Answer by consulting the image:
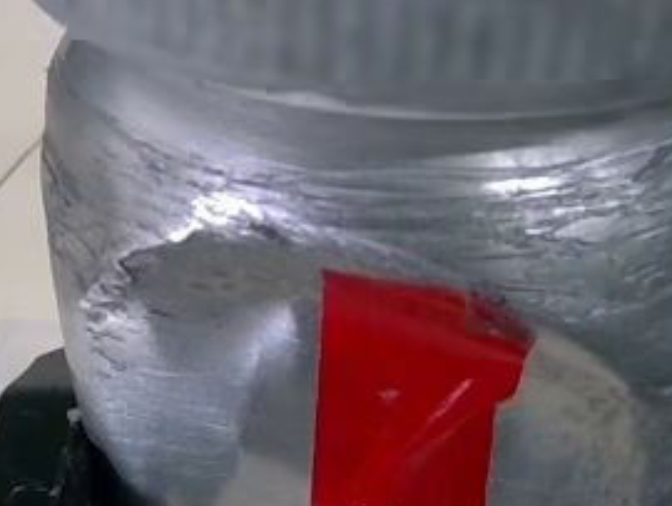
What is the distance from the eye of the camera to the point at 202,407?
0.062 metres

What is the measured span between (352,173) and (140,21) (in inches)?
0.55

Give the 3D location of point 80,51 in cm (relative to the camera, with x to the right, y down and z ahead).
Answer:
(-1.6, -1.2, 6.0)

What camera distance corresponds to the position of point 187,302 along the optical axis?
6.0cm

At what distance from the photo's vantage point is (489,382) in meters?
0.058

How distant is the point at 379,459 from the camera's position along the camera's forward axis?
6.0 centimetres

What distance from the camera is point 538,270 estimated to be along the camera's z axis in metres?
0.056

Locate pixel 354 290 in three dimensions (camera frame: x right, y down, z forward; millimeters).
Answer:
(1, 2, 57)

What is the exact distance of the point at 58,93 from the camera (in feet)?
0.206

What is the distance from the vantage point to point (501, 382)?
5.8cm

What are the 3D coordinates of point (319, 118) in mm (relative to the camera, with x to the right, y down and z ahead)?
(-1, -7, 53)

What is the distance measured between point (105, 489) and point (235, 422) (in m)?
0.017

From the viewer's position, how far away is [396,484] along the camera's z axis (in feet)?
0.198

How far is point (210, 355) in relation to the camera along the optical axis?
60 mm
